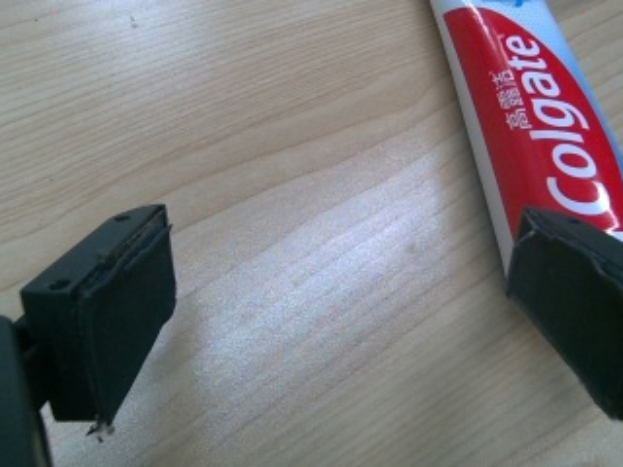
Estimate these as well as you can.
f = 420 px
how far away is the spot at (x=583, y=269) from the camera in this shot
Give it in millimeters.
About 75 millimetres from the camera.
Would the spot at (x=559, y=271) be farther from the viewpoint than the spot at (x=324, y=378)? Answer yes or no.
No.
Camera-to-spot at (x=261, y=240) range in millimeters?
It's roughly 131 millimetres from the lens.
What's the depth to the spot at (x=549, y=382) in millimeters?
The spot at (x=549, y=382) sits about 120 millimetres away.
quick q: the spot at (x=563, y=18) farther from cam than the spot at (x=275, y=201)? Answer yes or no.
Yes.
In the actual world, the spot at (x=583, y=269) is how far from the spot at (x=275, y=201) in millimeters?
~89 millimetres
